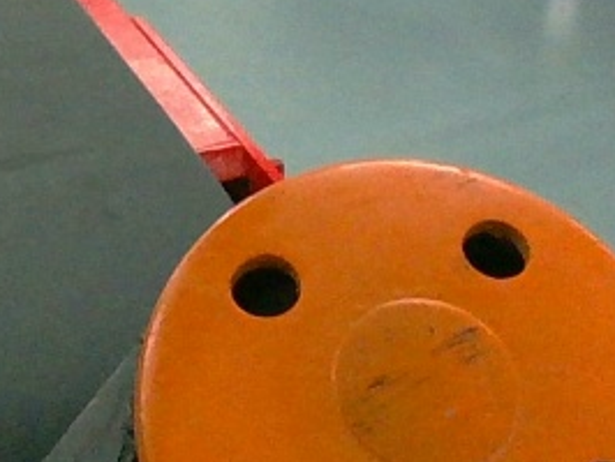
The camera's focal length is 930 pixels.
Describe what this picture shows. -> A scuffed, round orange part with two holes is seen close up, with a long red bar behind it and plain grey-green surfaces in the background.
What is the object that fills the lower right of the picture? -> It is a round orange disc-like part with two dark holes and a raised circle in its middle.
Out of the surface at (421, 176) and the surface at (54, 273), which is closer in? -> The surface at (421, 176)
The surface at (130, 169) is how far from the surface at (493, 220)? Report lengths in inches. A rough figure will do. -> 19 inches
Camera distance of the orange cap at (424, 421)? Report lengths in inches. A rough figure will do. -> 3 inches
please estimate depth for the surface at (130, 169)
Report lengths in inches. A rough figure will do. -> 21 inches
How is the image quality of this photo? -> The photo is somewhat grainy and soft, with low fine detail.
